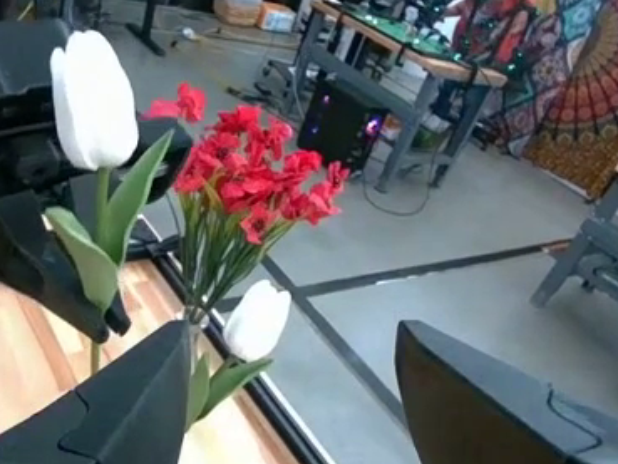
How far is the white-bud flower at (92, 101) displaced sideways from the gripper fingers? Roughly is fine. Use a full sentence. The lateral offset of the white-bud flower at (92, 101) from the gripper fingertips is 67 millimeters to the left.
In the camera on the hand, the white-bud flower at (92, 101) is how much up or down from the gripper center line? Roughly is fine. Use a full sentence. In the eye-in-hand camera, the up/down gap between the gripper's aim and the white-bud flower at (92, 101) is 40 millimeters up.
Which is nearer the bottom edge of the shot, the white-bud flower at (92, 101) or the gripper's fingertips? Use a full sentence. The gripper's fingertips are closer to the bottom edge than the white-bud flower at (92, 101).
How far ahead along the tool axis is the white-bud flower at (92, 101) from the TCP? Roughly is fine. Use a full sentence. Depth-wise, along the approach, the white-bud flower at (92, 101) lies in front of the fingers by 97 millimeters.
